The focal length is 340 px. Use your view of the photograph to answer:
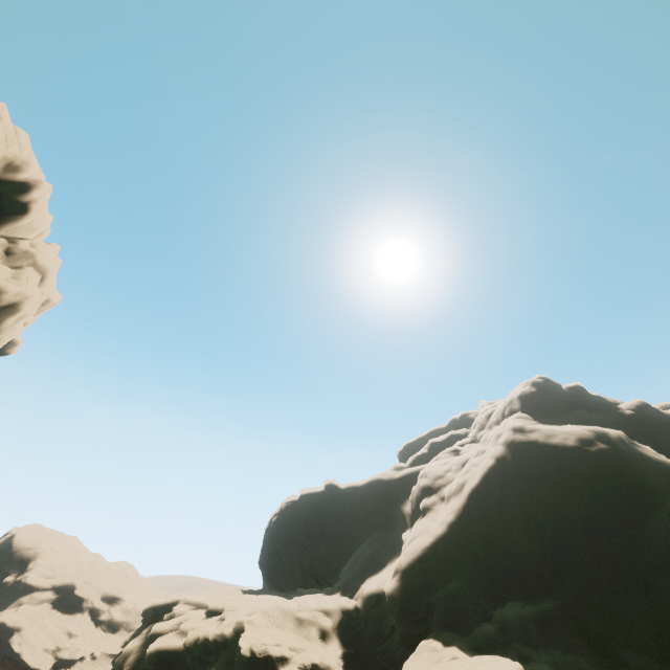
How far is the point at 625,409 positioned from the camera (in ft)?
134

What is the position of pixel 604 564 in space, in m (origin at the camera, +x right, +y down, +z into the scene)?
(17.77, 15.14, 22.08)

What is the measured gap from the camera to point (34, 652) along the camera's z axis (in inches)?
2108

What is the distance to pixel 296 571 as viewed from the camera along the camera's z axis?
139 feet

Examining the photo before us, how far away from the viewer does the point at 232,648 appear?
2050 centimetres

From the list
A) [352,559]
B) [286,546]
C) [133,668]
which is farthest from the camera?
[286,546]

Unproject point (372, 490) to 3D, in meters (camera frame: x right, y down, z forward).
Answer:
(4.65, 19.43, 41.88)

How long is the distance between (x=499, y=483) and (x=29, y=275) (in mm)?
40422

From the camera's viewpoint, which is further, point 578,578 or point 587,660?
point 578,578

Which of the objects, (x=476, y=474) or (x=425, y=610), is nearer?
(x=425, y=610)

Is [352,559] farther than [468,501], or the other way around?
[352,559]

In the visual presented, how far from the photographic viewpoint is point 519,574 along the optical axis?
2369 centimetres

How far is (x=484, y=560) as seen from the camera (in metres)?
24.6

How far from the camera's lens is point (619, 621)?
19.4 m

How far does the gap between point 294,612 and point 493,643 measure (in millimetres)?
12877

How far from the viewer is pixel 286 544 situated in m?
44.2

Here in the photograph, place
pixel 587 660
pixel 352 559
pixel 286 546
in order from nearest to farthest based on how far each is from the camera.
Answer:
pixel 587 660
pixel 352 559
pixel 286 546

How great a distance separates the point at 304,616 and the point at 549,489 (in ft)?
67.0

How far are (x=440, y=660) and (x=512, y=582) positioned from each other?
8816 mm

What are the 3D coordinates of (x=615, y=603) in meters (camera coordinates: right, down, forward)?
(16.89, 16.19, 20.20)

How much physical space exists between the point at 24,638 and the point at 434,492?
72897 mm

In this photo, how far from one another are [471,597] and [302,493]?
29.9 metres

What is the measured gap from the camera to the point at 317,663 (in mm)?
20297
